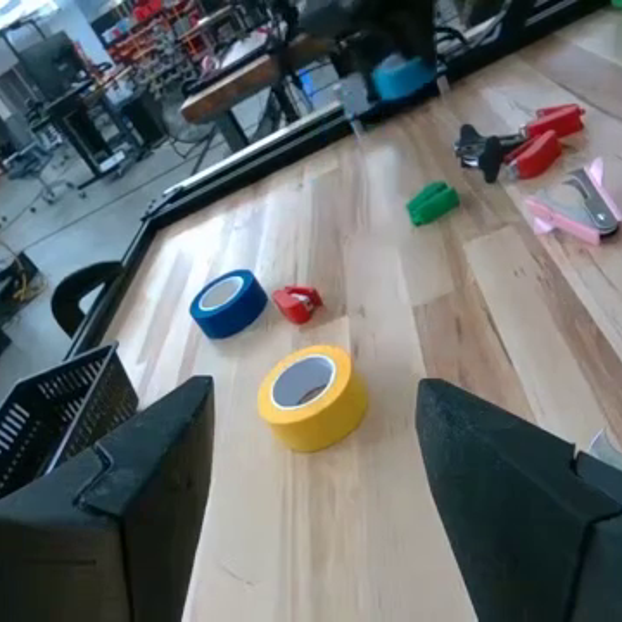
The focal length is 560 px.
What left-right shift would put the TCP in line with the blue tape roll at (230, 301) in meters? Digits only. Positive means right.
-0.047
What is the current distance between the fingertips and the yellow tape roll at (311, 389) in meters? Digits only.
0.212
How far ahead of your fingertips is the blue tape roll at (230, 301), counting only the way the gripper faces in meters? Digits only.
0.328
